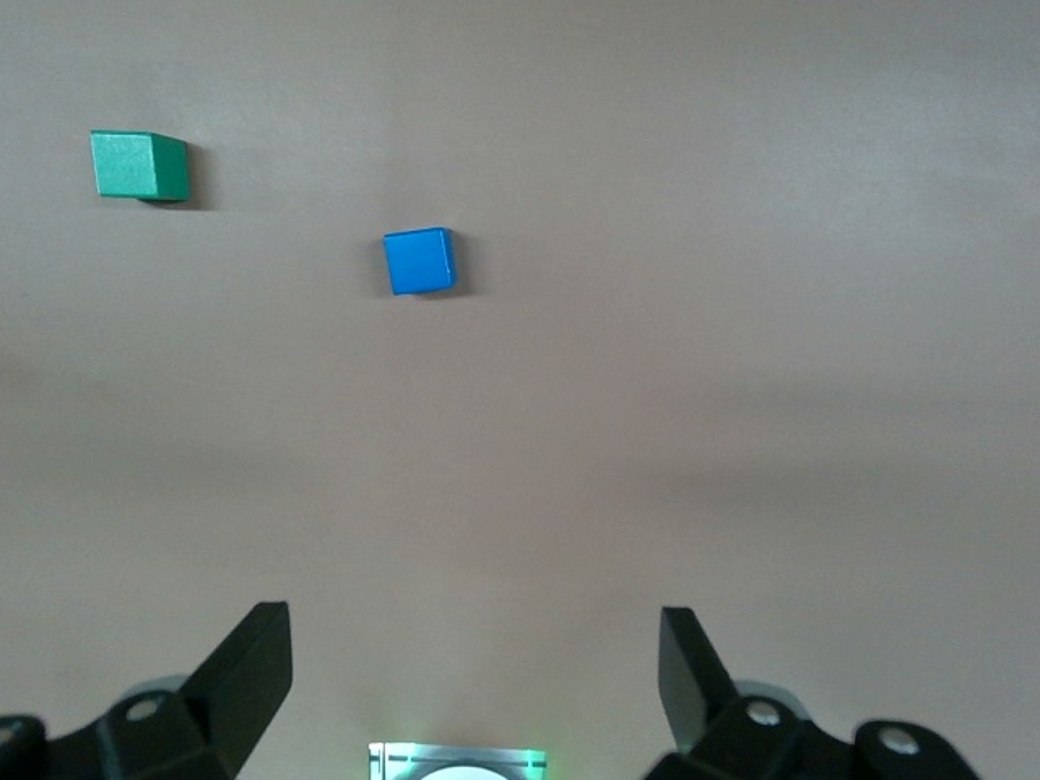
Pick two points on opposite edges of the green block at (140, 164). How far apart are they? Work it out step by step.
Physical span ~ 5.0 cm
Edges: (140, 132), (140, 199)
Span in pixels = 199 - 132 = 67 px
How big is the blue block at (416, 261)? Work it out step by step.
Physical span ~ 5.3 cm
Edges: (388, 266), (453, 256)
Span in pixels = sqrt((453 - 388)**2 + (266 - 256)**2) = 66 px
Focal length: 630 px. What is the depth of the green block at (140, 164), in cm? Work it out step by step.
Depth = focal length * physical span / span in pixels = 630 * 5.0 / 67 = 47.0 cm
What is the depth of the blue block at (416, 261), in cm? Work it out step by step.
Depth = focal length * physical span / span in pixels = 630 * 5.3 / 66 = 50.6 cm
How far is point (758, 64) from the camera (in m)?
0.520
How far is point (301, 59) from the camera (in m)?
0.519
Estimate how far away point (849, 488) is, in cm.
61.3
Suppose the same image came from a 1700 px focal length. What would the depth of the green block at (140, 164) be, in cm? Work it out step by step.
Depth = focal length * physical span / span in pixels = 1700 * 5.0 / 67 = 126.9 cm
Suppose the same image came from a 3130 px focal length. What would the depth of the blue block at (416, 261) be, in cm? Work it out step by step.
Depth = focal length * physical span / span in pixels = 3130 * 5.3 / 66 = 251.3 cm
